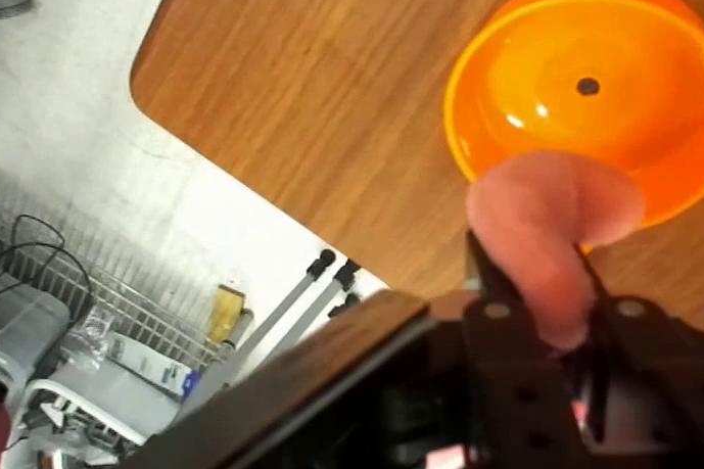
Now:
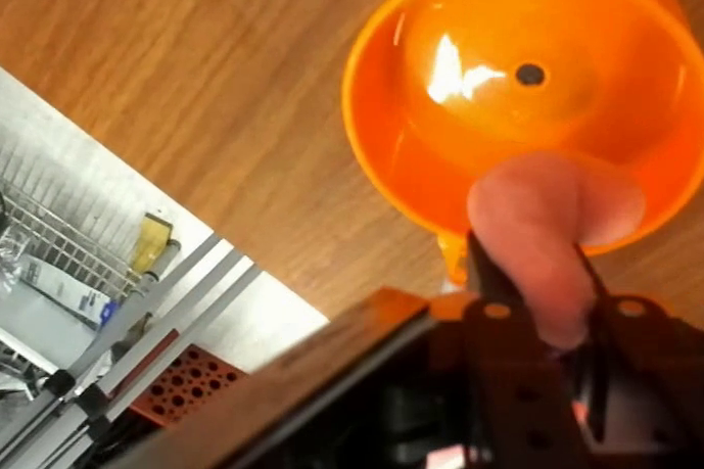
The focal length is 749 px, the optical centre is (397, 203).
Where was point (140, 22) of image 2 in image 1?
[273, 79]
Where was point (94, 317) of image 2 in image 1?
[176, 389]
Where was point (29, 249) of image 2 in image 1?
[113, 326]
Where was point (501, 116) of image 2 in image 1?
[564, 123]
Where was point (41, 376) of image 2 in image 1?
[130, 448]
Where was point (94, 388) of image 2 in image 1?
hidden
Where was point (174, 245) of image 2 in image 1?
[247, 314]
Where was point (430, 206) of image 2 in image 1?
hidden
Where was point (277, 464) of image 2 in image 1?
on the gripper
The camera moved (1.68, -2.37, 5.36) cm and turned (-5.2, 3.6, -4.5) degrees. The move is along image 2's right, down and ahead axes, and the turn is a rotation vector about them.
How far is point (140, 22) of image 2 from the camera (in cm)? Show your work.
In image 1: (273, 79)
Lens distortion: small
Without the rotation = (273, 79) rotated by (5.2, -3.6, 4.5) degrees = (234, -6)
Parallax in x = 234 - 140 = 94 px
Pixels from centre = 234 - 397 = -163 px
Depth = (focal length * move right - pixels from centre * move ahead) / parallax = (749 * 1.68 - (-163) * 5.36) / 94 = (1258.32 - (-873.68)) / 94 = 2132 / 94 = 22.7 cm
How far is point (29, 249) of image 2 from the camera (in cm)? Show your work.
In image 1: (113, 326)
Lens distortion: small
Without the rotation = (113, 326) rotated by (5.2, -3.6, 4.5) degrees = (54, 235)
Parallax in x = 54 - 29 = 25 px
Pixels from centre = 54 - 397 = -343 px
Depth = (focal length * move right - pixels from centre * move ahead) / parallax = (749 * 1.68 - (-343) * 5.36) / 25 = (1258.32 - (-1838.48)) / 25 = 3096.8 / 25 = 123.9 cm
